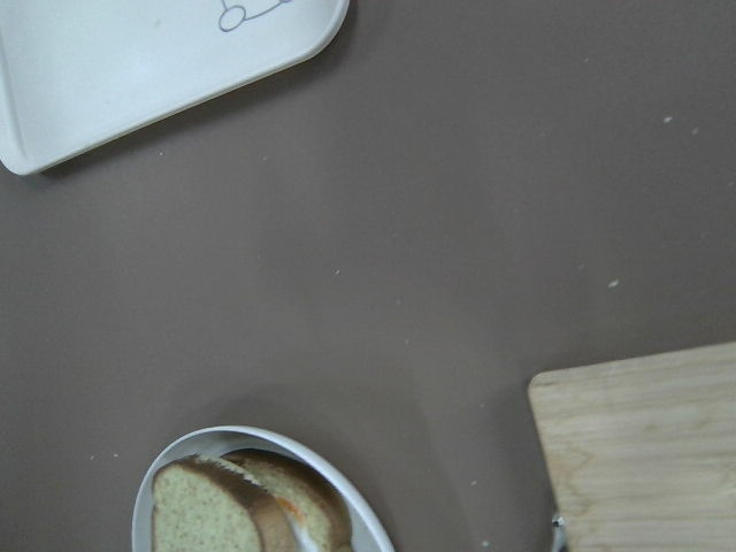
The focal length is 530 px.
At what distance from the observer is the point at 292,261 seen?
0.304 meters

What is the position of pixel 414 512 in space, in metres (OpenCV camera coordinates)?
(0.024, 0.128, 0.285)

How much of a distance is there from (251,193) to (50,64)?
20.1 centimetres

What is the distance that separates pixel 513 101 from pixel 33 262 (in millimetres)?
376

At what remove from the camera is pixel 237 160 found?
31.4 centimetres

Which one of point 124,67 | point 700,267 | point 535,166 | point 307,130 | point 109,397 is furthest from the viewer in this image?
point 109,397

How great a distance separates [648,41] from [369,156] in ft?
0.434

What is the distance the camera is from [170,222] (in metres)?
0.343

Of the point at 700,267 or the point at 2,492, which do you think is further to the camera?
the point at 2,492

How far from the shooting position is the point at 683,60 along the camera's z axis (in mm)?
210

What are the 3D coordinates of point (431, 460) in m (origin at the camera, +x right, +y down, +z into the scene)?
(0.033, 0.097, 0.277)

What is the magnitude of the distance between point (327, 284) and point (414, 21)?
0.141 m

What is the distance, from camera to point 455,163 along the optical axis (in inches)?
10.07

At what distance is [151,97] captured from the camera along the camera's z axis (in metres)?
0.336

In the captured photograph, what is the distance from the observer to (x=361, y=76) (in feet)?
0.894

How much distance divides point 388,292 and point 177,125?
0.174 meters

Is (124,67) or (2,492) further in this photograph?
(2,492)

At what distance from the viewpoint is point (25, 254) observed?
41.7 cm

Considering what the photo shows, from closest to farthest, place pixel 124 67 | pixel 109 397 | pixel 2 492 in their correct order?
pixel 124 67 < pixel 109 397 < pixel 2 492

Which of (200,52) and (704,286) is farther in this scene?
(200,52)

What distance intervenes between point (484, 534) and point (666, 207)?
0.178 m

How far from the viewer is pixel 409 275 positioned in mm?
273

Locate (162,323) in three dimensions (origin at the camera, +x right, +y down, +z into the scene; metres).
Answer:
(-0.138, 0.033, 0.356)
